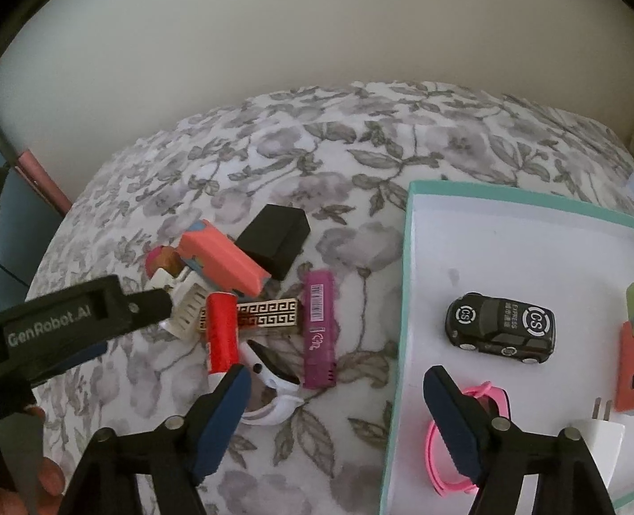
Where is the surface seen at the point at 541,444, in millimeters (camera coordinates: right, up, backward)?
(63, -50, -43)

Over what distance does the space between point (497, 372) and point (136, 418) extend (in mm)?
282

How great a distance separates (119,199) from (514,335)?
586 mm

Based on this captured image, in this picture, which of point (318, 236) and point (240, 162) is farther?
point (240, 162)

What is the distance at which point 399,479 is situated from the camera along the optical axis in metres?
0.110

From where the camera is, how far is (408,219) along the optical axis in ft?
0.560

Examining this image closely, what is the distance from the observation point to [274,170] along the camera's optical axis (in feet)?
0.949

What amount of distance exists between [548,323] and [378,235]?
0.137m

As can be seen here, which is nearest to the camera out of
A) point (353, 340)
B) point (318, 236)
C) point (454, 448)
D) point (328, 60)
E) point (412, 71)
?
point (454, 448)

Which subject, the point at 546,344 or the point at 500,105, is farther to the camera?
the point at 500,105

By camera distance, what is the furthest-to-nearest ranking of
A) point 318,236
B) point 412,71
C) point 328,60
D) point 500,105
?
point 328,60 → point 412,71 → point 500,105 → point 318,236

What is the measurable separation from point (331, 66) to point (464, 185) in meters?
0.372

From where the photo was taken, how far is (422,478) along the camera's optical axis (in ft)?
0.349

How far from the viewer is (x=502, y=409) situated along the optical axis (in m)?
0.100

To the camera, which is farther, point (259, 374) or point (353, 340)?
point (353, 340)

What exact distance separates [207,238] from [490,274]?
7.71 inches

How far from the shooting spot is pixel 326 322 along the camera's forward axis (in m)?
0.169

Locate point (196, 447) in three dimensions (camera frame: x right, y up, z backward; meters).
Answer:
(-0.036, -0.052, -0.058)

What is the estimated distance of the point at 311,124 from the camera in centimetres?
29.9

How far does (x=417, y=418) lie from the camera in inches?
5.03

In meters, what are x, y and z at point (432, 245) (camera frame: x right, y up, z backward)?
(0.084, 0.010, -0.188)

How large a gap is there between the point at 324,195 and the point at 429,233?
100mm

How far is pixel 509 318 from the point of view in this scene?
0.119 metres
